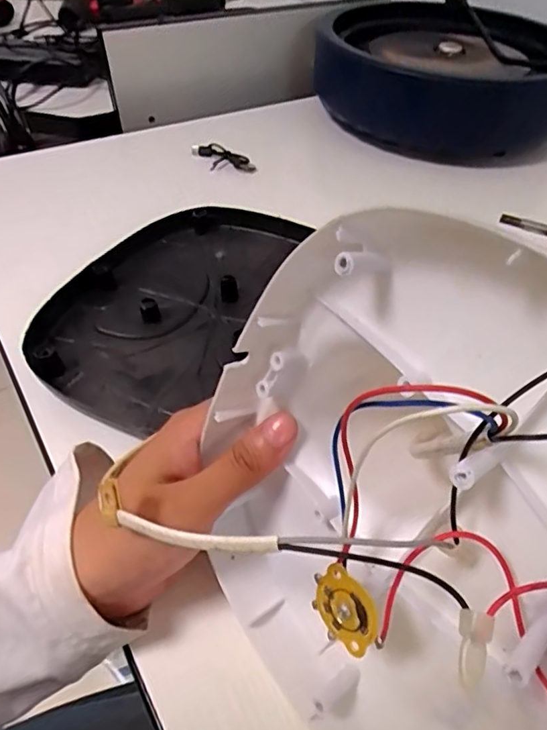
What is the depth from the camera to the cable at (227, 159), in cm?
54.5
